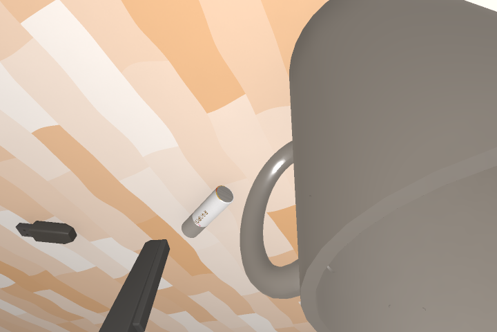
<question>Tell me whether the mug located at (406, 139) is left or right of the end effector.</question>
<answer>Right.</answer>
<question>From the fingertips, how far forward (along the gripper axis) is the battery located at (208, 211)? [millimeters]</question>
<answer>57 millimeters.</answer>
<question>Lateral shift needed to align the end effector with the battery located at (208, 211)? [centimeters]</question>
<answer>Left: 3.9 centimeters.</answer>
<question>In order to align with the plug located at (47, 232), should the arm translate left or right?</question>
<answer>Left.</answer>
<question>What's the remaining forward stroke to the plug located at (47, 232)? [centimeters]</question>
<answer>6.8 centimeters.</answer>
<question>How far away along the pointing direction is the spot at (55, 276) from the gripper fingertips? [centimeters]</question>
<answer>8.2 centimeters.</answer>
